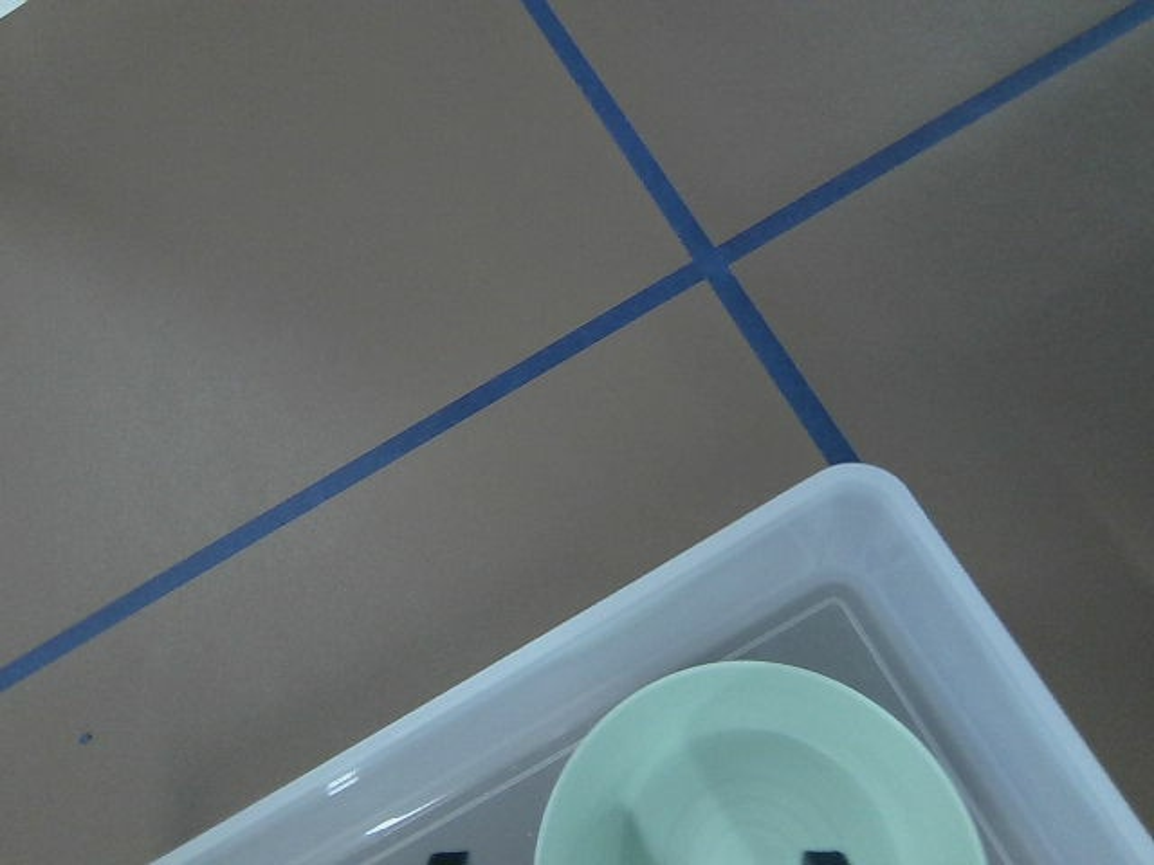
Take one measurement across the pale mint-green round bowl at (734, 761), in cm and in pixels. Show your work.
Physical size ≈ 10.7 cm
Edge pixels: (568, 763), (936, 763)
Size in the image = 936 − 568 = 368 px
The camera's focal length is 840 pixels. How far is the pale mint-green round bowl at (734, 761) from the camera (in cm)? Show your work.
Distance = focal length × physical size ÷ size in the image = 840 × 10.7 ÷ 368 = 24.4 cm
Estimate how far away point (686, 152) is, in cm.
35.7
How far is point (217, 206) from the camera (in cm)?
41.6
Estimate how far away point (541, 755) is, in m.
0.29
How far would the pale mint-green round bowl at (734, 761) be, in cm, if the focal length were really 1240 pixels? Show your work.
Distance = focal length × physical size ÷ size in the image = 1240 × 10.7 ÷ 368 = 36.1 cm
